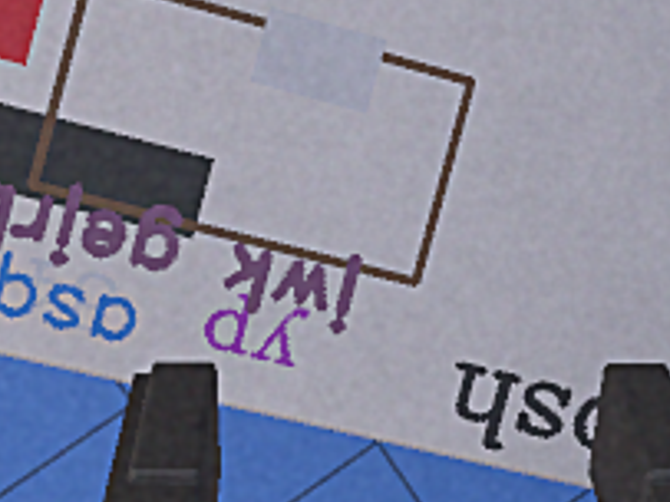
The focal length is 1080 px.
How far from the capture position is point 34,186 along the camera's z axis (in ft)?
0.556

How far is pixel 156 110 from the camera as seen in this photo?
0.559 ft

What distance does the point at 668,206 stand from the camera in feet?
0.610

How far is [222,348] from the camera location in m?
0.178

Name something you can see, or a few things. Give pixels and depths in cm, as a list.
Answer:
- box (321, 123): 17.5 cm

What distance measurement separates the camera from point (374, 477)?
20.9 cm

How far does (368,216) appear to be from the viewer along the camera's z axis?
17.8 centimetres

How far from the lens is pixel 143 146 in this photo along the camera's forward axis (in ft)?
0.561
